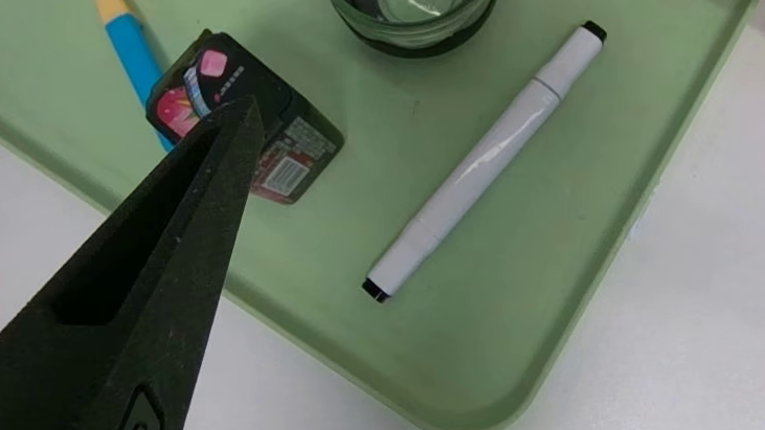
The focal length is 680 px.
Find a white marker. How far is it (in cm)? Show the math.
Pixel: (542, 94)
Endpoints: (371, 295), (600, 28)
Size in pixels = √((600 − 371)² + (295 − 28)²) = 352 px
True size ≈ 15.3 cm
Depth = focal length × true size ÷ size in pixels = 680 × 15.3 ÷ 352 = 29.6 cm
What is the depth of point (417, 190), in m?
0.305
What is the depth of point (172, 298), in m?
0.081
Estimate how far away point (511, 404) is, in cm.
28.4
